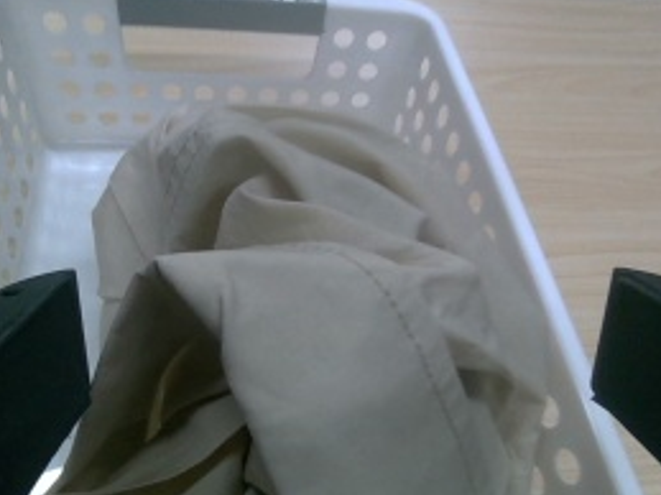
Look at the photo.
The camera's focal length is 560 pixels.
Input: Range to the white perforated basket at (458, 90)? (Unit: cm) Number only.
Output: 20.2
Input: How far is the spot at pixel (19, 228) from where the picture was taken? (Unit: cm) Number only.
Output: 20.2
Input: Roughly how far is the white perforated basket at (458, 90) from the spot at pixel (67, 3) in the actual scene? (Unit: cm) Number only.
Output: 14.7
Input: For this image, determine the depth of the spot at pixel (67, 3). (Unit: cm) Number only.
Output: 19.9
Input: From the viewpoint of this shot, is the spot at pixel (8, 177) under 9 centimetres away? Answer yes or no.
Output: no
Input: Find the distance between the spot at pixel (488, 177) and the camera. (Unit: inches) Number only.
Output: 7.1
